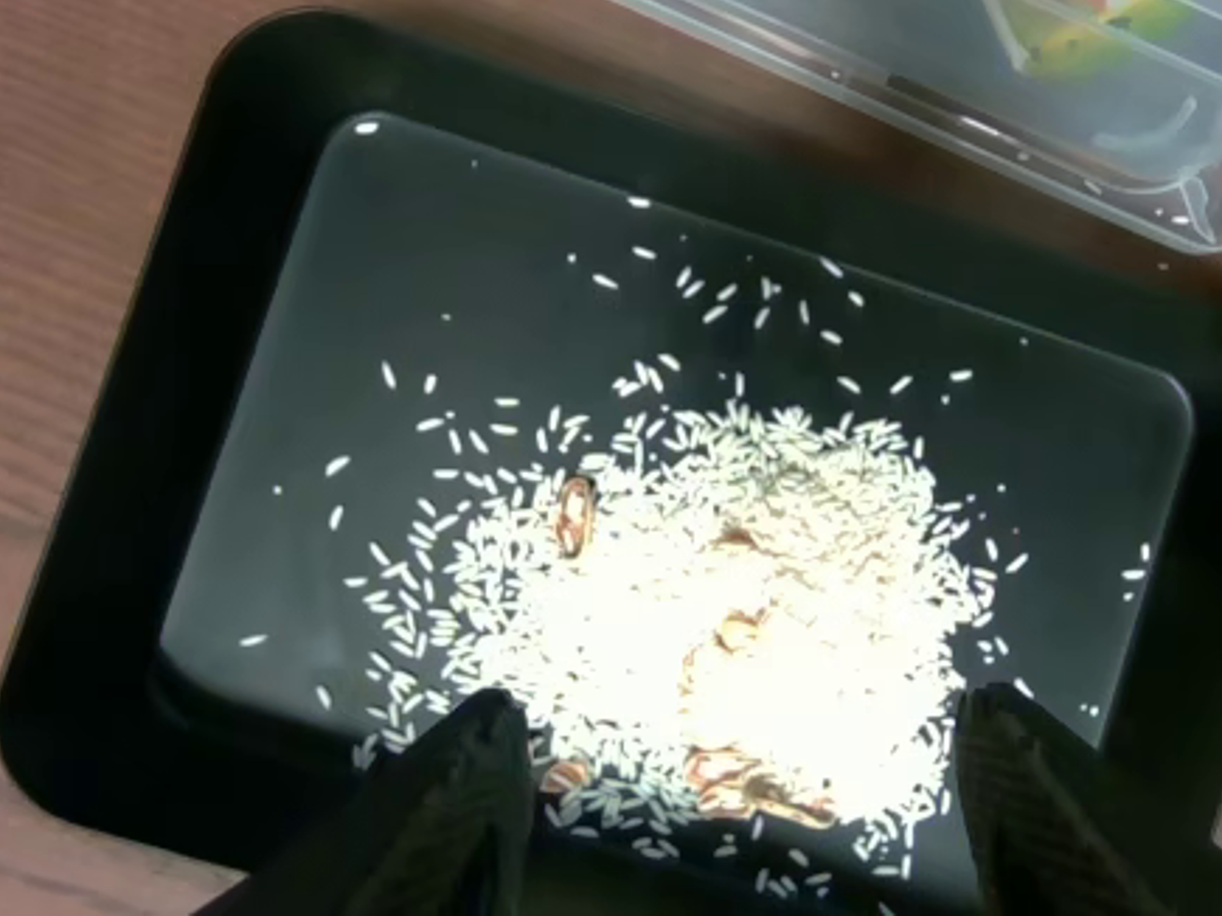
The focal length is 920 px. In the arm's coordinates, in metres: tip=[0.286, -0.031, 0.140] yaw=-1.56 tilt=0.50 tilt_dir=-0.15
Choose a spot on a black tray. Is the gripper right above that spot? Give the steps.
Black tray: pixel (400, 172)
Where the gripper would land: (677, 561)
Error right in the picture ~ -0.074 m
Error up in the picture ~ 0.101 m
Picture right, in the arm's axes = (cos(yaw), sin(yaw)) = (cos(-1.56), sin(-1.56)) = (0.011, -1.000)
Picture up, in the arm's axes = (-sin(yaw), cos(yaw)) = (1.000, 0.011)
Move = error right * picture right + error up * picture up = -0.074 * (0.011, -1.000) + 0.101 * (1.000, 0.011) = (0.100, 0.075) m
Target = tip + move = (0.286, -0.031) + (0.100, 0.075) = (0.386, 0.044) m
Length of the move = sqrt(0.100**2 + 0.075**2) = 0.125 m
Lined up (within 0.02 m)? 0.125 >= 0.02, so no
